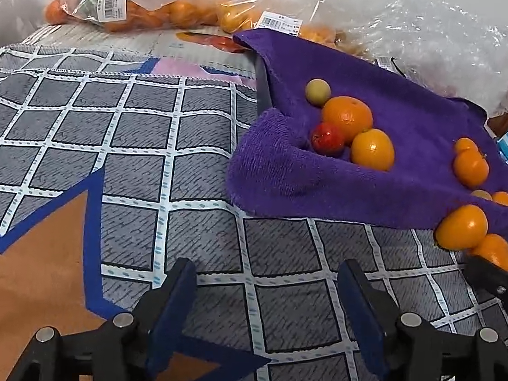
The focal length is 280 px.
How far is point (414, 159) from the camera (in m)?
0.244
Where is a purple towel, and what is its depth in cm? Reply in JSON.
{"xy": [275, 173], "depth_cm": 13.8}
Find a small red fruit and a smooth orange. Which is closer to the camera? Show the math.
Small red fruit: at (327, 138), depth ≈ 18.7 cm
Smooth orange: at (462, 230), depth ≈ 15.9 cm
Compare the depths: 15.9 < 18.7
Closer: smooth orange
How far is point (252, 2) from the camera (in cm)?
31.4
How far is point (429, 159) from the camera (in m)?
0.256
